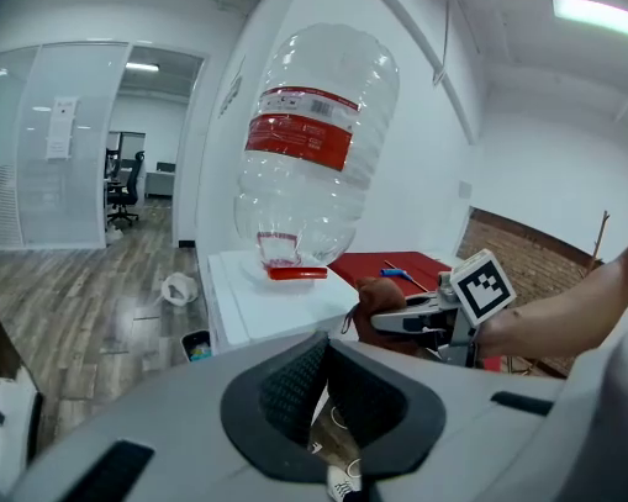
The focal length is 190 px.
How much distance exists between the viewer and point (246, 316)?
244 mm

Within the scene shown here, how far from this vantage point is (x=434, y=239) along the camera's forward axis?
1.567 m

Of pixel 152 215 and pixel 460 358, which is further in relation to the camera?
pixel 152 215

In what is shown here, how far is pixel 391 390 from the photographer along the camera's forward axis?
5.4 cm

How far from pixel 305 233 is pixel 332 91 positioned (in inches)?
7.87

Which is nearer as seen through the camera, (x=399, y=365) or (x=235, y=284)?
(x=399, y=365)

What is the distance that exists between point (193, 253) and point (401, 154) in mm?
2410

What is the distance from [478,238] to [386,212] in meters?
1.640

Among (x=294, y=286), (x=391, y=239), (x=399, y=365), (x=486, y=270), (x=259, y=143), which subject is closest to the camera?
(x=399, y=365)

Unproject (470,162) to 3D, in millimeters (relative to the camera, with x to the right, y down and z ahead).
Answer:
(1715, -994, 1552)

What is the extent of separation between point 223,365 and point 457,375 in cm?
9.3

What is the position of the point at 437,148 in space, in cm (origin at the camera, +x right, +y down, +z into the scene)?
(91.7, -77.7, 113.0)

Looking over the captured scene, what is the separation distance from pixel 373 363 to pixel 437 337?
0.213 meters

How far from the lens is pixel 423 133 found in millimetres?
993

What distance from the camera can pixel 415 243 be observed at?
1.361 m

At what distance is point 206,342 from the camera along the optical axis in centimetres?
85.7

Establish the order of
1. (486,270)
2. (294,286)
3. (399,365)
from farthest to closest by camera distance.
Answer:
1. (294,286)
2. (486,270)
3. (399,365)

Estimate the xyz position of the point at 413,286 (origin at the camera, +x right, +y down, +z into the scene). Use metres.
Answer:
(0.420, 0.151, 0.714)

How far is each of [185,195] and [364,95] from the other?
7.969 ft

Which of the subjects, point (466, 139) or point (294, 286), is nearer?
point (294, 286)

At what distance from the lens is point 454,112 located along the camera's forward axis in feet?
3.624

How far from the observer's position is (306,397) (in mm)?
81

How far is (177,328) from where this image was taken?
3.635 feet
